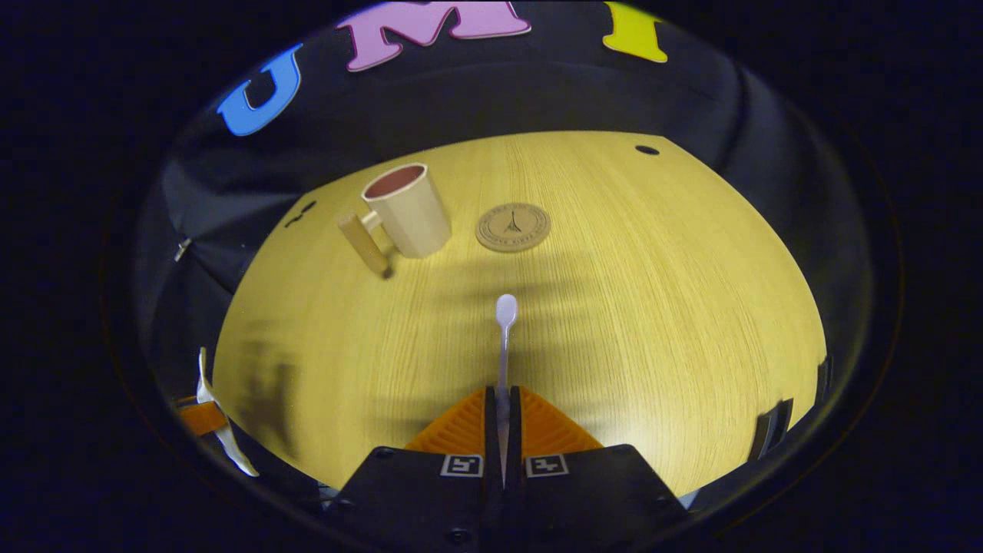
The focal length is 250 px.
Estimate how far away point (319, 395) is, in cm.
19.3
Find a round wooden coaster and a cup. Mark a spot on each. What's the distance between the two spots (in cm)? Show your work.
Round wooden coaster: pixel (513, 225), depth ≈ 28.2 cm
Cup: pixel (401, 197), depth ≈ 20.7 cm
Gap across the image ≈ 11.1 cm
Depth gap = 28.2 − 20.7 = 7.5 cm
Distance = √(gap across the image² + depth gap²) = √(11.1² + 7.5²) = 13.4 cm
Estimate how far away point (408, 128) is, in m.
0.440
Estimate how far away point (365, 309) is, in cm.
24.8
